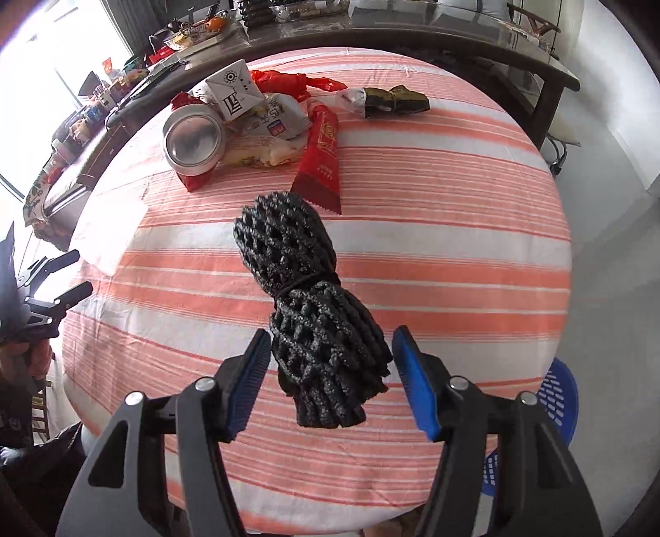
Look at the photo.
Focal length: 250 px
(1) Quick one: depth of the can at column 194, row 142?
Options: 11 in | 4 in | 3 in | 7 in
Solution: 7 in
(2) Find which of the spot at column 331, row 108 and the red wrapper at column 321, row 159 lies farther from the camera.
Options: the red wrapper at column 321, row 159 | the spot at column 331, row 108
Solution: the spot at column 331, row 108
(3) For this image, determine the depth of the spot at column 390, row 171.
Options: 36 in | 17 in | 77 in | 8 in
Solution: 8 in
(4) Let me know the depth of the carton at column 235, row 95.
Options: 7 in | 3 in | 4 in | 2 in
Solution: 7 in
